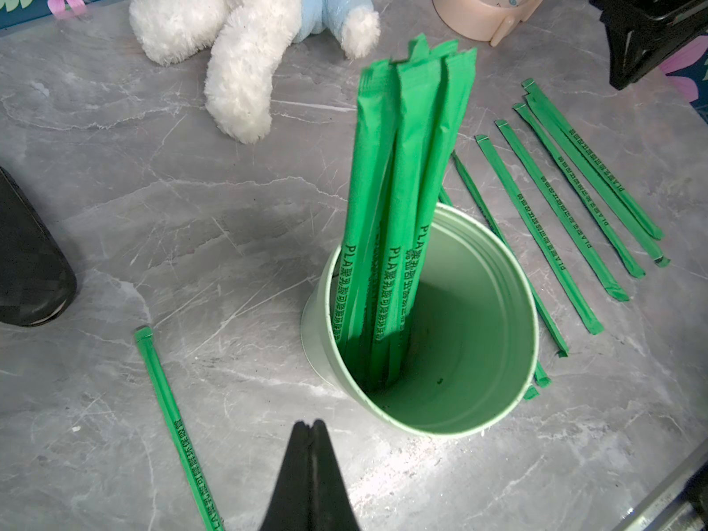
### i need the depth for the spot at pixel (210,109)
~27.3 cm

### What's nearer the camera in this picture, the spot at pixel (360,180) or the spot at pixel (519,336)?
the spot at pixel (360,180)

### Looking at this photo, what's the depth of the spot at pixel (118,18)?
~31.7 cm

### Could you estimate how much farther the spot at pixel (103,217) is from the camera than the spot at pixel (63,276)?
~4.1 cm

